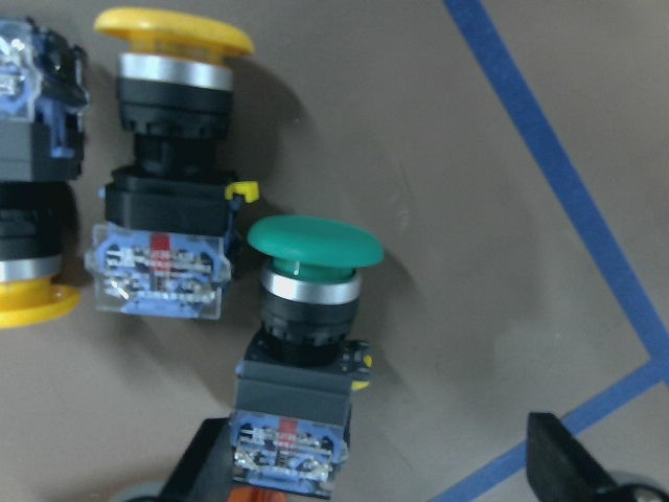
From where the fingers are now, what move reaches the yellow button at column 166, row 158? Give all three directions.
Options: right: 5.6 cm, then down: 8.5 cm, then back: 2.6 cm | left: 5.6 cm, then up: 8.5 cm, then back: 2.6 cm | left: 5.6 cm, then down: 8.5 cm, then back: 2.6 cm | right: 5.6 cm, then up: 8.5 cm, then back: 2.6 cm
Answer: left: 5.6 cm, then up: 8.5 cm, then back: 2.6 cm
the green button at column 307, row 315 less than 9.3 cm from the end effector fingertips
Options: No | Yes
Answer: Yes
